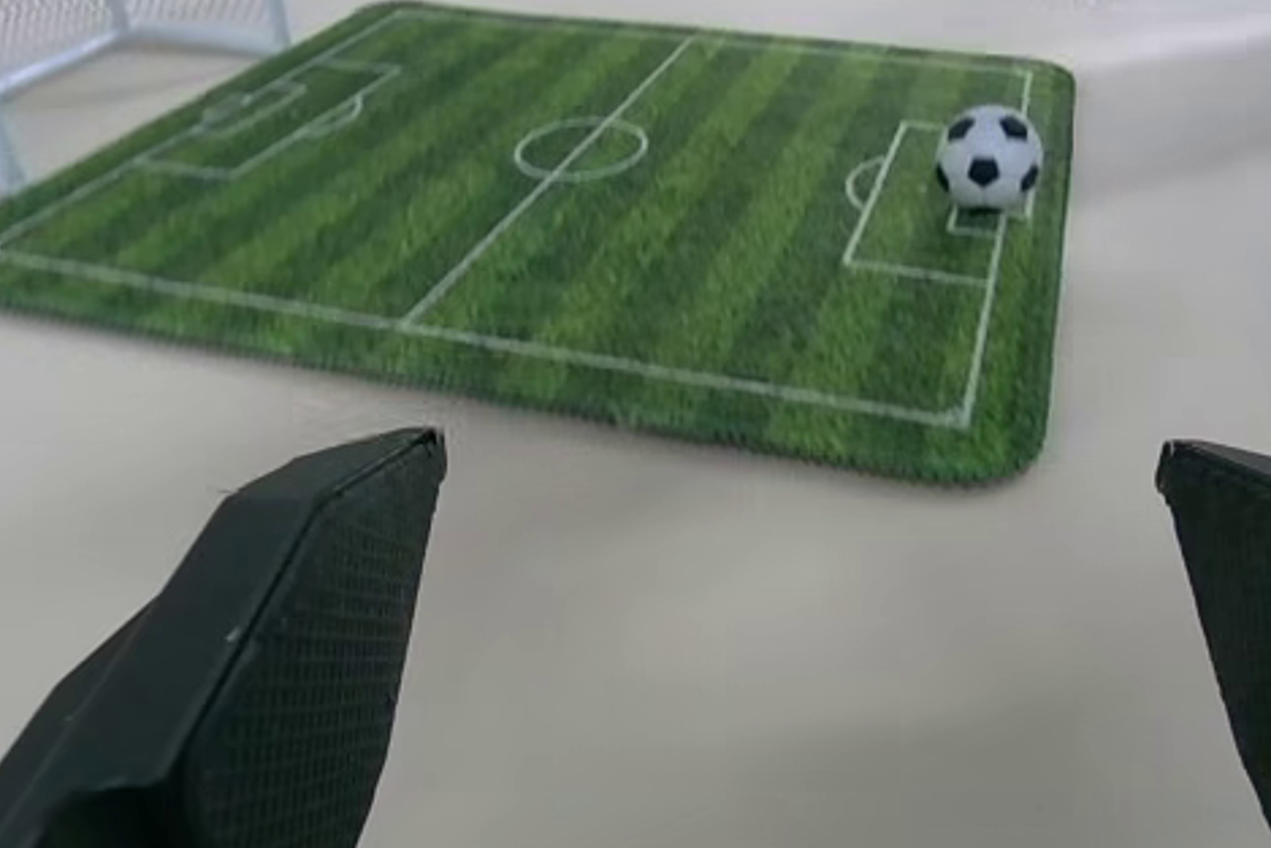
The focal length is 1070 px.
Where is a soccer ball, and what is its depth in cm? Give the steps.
Pixel: (993, 153)
Endpoints: (936, 158), (1042, 158)
Span in the image = 1042 - 936 = 106 px
Physical span ~ 2.2 cm
Distance = focal length * physical span / span in the image = 1070 * 2.2 / 106 = 22.2 cm
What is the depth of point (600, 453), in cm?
17.5
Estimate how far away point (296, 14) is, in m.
0.356
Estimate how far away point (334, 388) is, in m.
0.192
